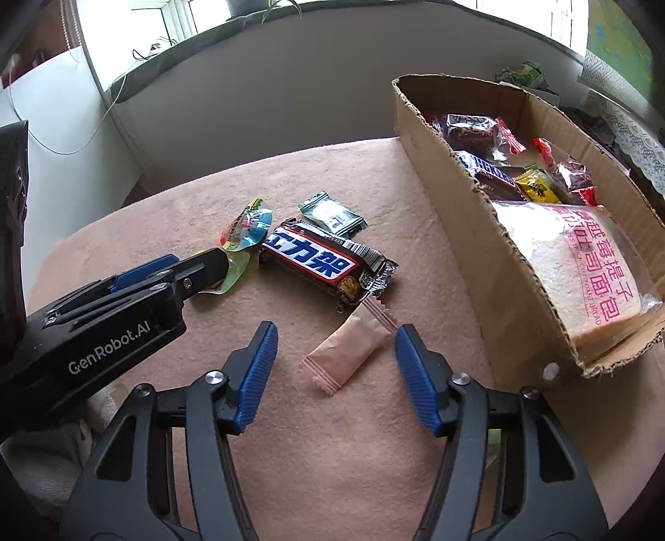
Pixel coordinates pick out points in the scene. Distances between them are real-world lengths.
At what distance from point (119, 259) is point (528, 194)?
1.229 ft

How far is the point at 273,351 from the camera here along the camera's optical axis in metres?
0.113

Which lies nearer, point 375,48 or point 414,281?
point 414,281

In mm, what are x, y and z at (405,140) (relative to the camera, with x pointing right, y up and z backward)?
(62, 105, -197)

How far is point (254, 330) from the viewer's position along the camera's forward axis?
5.25 inches

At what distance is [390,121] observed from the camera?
617 mm

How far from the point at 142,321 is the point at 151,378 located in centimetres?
9.1

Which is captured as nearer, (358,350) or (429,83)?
(358,350)

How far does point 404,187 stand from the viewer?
0.184 m

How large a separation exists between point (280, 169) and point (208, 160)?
55.7cm

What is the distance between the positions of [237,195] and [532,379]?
0.235 meters

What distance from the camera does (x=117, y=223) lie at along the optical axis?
227 millimetres

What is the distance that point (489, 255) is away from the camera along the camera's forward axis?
90 millimetres

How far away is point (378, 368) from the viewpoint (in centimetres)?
11.3

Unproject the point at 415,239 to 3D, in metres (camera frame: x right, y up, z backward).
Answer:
(0.051, 0.014, -0.154)

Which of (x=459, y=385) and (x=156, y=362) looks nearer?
(x=459, y=385)

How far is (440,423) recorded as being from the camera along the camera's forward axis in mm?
61

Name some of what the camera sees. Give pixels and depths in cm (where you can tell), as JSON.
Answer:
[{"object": "pink wrapped candy", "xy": [351, 350], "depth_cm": 11.3}, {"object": "cardboard box", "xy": [449, 200], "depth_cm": 12.6}, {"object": "bagged bread slice", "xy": [582, 275]}]
